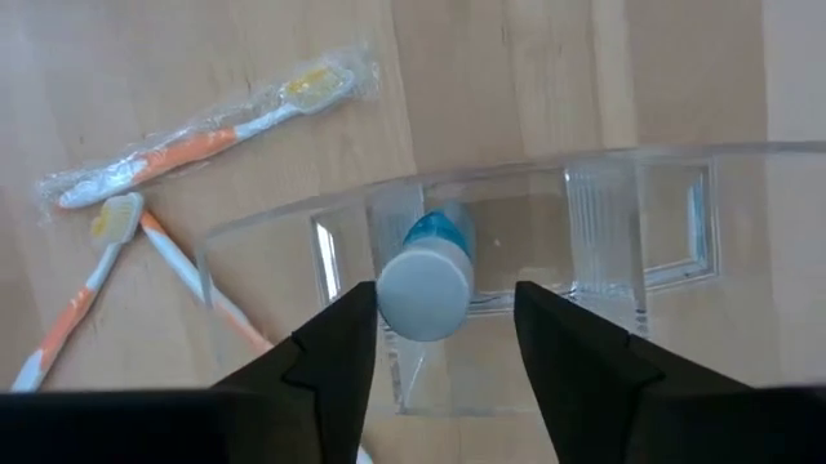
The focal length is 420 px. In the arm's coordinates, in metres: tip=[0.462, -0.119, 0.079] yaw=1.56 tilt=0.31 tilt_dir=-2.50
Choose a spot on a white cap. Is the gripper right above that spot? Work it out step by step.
White cap: at (426, 279)
Where the gripper would land: (451, 299)
Error right in the image ~ -0.004 m
Error up in the image ~ 0.008 m
Image right, in the arm's axes = (cos(yaw), sin(yaw)) = (cos(1.56), sin(1.56)) = (0.011, 1.000)
Image up, in the arm's axes = (-sin(yaw), cos(yaw)) = (-1.000, 0.011)
Move = error right * image right + error up * image up = -0.004 * (0.011, 1.000) + 0.008 * (-1.000, 0.011) = (-0.008, -0.004) m
Goal = tip + move = (0.462, -0.119) + (-0.008, -0.004) = (0.454, -0.123) m
Length of the move = sqrt((-0.008)**2 + (-0.004)**2) = 0.009 m
Lined up (within 0.02 m)? 0.009 < 0.02, so yes
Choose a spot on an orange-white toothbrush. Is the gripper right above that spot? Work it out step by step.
Orange-white toothbrush: at (316, 89)
Where the gripper would land: (451, 299)
Error right in the image ~ -0.069 m
Error up in the image ~ 0.072 m
Image right, in the arm's axes = (cos(yaw), sin(yaw)) = (cos(1.56), sin(1.56)) = (0.011, 1.000)
Image up, in the arm's axes = (-sin(yaw), cos(yaw)) = (-1.000, 0.011)
Move = error right * image right + error up * image up = -0.069 * (0.011, 1.000) + 0.072 * (-1.000, 0.011) = (-0.073, -0.068) m
Goal = tip + move = (0.462, -0.119) + (-0.073, -0.068) = (0.389, -0.187) m
Length of the move = sqrt((-0.073)**2 + (-0.068)**2) = 0.100 m
Lined up (within 0.02 m)? 0.100 >= 0.02, so no
